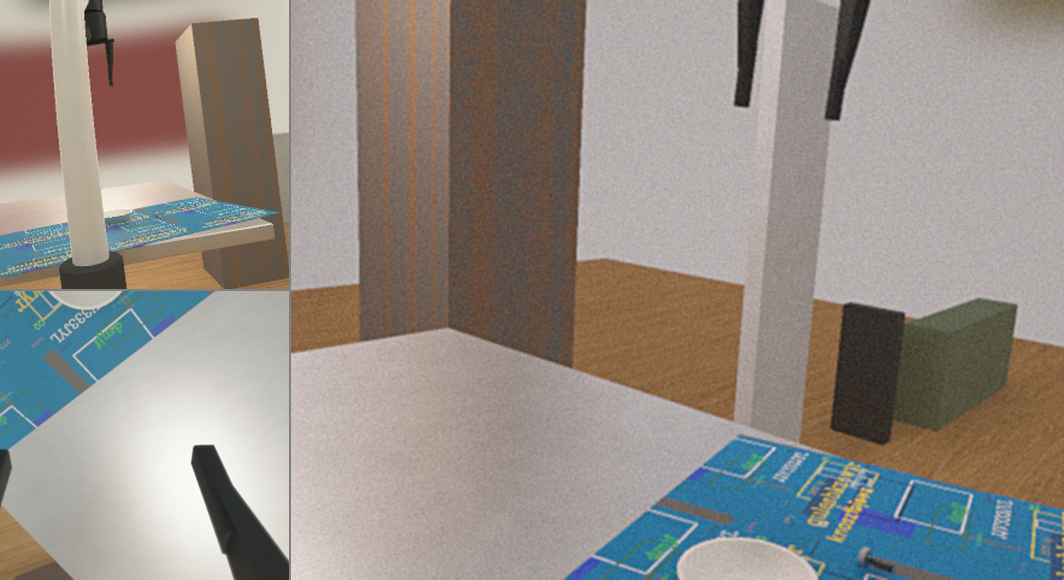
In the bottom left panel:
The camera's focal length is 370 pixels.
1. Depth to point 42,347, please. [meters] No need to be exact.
It's about 0.41 m away.
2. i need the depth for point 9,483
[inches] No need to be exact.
20 in, roughly.
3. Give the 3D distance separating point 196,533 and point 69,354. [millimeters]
~382 mm
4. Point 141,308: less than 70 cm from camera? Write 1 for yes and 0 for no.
1
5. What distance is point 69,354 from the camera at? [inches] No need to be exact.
I'd say 16 in.
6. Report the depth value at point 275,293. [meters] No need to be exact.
About 0.42 m.
